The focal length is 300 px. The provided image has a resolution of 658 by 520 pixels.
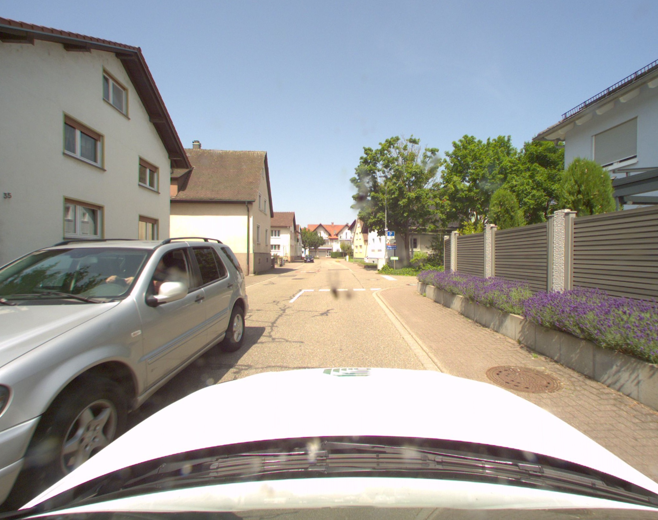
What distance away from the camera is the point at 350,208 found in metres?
26.5

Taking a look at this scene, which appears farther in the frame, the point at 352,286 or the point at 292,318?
the point at 352,286

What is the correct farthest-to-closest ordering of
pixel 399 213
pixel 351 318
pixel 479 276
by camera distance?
1. pixel 399 213
2. pixel 479 276
3. pixel 351 318

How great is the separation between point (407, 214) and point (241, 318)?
726 inches

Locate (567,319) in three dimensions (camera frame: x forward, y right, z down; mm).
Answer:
(3465, 2899, 708)

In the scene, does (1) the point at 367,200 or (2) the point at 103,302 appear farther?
(1) the point at 367,200

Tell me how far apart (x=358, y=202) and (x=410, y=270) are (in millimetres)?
6990

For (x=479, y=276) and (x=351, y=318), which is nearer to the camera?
(x=351, y=318)

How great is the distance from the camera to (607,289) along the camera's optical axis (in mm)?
3818

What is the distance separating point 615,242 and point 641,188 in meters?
1.97

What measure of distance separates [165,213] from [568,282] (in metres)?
18.6

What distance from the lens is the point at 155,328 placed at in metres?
2.78

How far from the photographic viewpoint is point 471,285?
20.5ft

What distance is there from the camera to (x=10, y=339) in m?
1.96

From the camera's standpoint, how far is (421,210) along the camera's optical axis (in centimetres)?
2193

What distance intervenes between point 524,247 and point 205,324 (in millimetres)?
5738

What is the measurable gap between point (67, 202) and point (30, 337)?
11297 mm

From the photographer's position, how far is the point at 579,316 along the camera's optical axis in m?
3.36

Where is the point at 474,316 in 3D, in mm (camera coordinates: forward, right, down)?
(6237, 3152, 1199)

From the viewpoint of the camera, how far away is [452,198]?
2410cm

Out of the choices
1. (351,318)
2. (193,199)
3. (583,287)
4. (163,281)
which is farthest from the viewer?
(193,199)

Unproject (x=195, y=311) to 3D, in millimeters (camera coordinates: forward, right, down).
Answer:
(3460, -1510, 574)

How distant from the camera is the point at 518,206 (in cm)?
669
